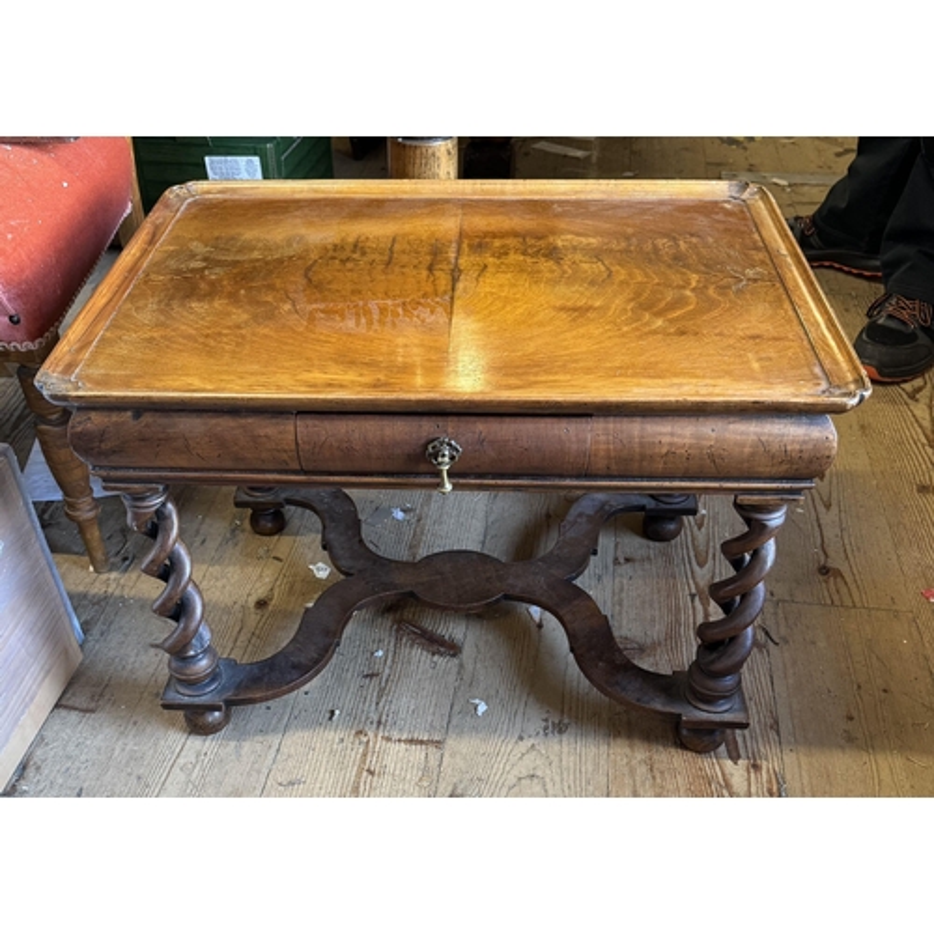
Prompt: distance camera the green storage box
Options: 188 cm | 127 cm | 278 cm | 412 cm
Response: 278 cm

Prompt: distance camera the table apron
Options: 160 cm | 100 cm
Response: 160 cm

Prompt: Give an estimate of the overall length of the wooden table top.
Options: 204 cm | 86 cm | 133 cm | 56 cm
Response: 86 cm

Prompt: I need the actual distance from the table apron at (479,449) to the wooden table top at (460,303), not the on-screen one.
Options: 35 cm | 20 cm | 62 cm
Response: 20 cm

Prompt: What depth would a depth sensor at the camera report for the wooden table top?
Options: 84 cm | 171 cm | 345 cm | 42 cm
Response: 171 cm

